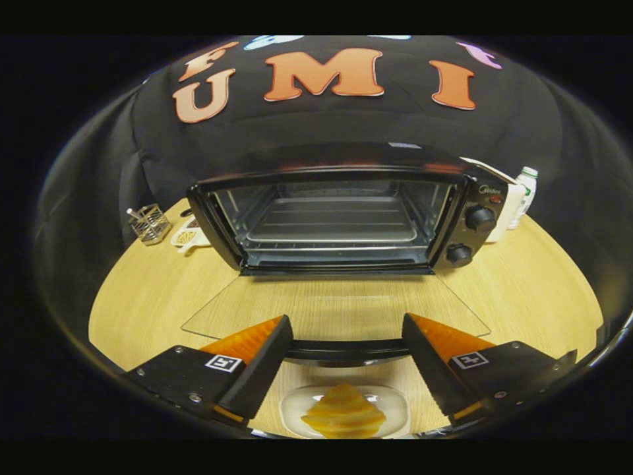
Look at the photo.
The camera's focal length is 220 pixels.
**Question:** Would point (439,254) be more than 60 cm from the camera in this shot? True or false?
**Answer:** false

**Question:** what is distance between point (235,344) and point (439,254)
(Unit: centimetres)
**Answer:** Somewhere around 26.4 cm.

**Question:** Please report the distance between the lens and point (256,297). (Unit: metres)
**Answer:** Looks like 0.316 m.

